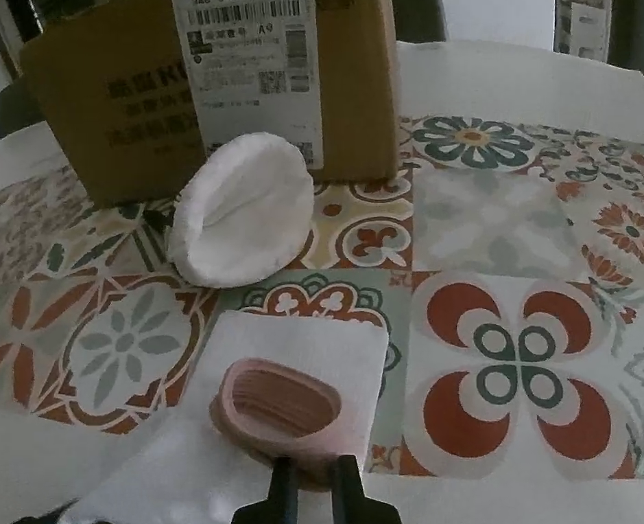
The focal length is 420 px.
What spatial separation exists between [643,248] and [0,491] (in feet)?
1.207

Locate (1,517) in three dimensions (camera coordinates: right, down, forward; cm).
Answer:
(-15.3, 10.8, 12.7)

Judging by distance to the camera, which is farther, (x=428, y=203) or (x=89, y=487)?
(x=428, y=203)

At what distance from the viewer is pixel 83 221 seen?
0.999 ft

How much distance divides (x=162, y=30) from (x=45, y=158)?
39.7 cm

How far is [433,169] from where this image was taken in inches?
10.56

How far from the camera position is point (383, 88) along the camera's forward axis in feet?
0.704

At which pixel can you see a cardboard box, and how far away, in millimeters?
[232,84], 224 millimeters

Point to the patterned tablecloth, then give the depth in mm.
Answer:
(513, 366), 154 mm

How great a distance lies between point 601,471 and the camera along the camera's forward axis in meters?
0.115

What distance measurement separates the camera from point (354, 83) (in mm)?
215

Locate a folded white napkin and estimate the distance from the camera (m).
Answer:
[307, 345], 0.172 m

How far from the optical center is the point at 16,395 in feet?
0.594

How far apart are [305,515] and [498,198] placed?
0.664 feet

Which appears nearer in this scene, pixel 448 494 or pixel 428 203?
pixel 448 494

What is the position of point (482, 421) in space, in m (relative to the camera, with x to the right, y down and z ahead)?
(0.059, 0.056, 0.139)

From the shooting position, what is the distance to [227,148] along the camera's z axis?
0.612ft

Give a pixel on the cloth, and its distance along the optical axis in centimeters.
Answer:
[170,490], 12.4 centimeters

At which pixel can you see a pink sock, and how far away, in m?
(280,404), 0.133 m

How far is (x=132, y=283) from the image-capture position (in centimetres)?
23.0

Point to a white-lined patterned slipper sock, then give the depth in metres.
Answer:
(239,222), 0.190 metres

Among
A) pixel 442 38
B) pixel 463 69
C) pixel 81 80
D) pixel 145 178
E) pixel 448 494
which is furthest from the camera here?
pixel 442 38

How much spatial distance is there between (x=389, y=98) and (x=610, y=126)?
254mm
